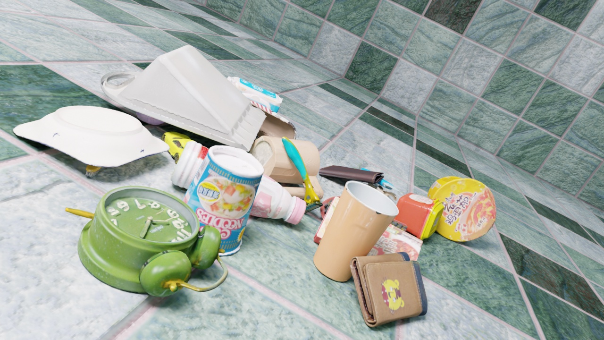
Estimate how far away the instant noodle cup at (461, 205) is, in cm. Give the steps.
Opposite edges: (427, 196), (493, 196)
Physical span across the view: about 14.7 cm
Apparent span = 493 - 427 = 66 px
Focal length: about 430 px
Depth = focal length * physical span / apparent span = 430 * 14.7 / 66 = 95.8 cm
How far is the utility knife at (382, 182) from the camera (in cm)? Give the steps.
Opposite edges: (360, 168), (394, 190)
Physical span across the view: about 9.2 cm
Apparent span = sqrt((394 - 360)^2 + (190 - 168)^2) = 40 px
Depth = focal length * physical span / apparent span = 430 * 9.2 / 40 = 98.9 cm
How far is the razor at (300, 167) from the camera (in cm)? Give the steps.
Opposite edges: (286, 137), (311, 210)
Physical span across the view: about 13.0 cm
Apparent span = sqrt((311 - 286)^2 + (210 - 137)^2) = 77 px
Depth = focal length * physical span / apparent span = 430 * 13.0 / 77 = 72.6 cm
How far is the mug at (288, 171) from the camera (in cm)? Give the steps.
Opposite edges: (249, 151), (318, 152)
Physical span across the view: about 12.3 cm
Apparent span = sqrt((318 - 249)^2 + (152 - 151)^2) = 69 px
Depth = focal length * physical span / apparent span = 430 * 12.3 / 69 = 76.7 cm
